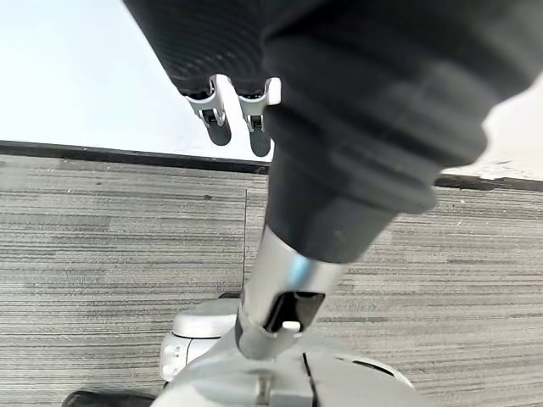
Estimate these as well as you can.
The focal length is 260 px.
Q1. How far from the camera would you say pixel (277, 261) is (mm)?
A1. Roughly 71 millimeters.

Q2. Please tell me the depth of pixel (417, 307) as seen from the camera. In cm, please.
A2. Roughly 54.6 centimeters.

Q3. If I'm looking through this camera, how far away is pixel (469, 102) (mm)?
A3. Roughly 44 millimeters.

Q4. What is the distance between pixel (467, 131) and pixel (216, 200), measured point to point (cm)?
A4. Roughly 48.6 centimeters.

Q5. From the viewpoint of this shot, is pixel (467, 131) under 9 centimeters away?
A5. Yes.

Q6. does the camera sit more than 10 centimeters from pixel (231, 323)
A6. Yes.

